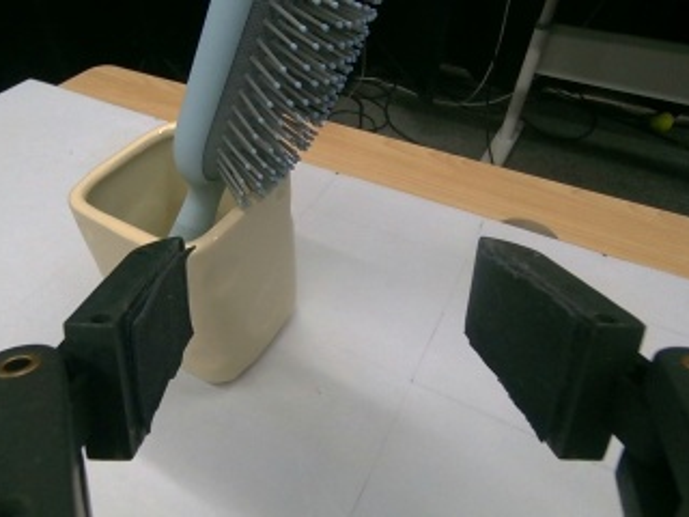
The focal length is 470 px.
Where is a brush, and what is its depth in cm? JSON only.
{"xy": [278, 46], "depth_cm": 15.4}
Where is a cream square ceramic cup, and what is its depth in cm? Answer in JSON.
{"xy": [130, 194], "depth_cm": 23.7}
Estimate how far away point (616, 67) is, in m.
1.309
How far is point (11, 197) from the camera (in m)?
0.384
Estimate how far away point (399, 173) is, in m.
0.414
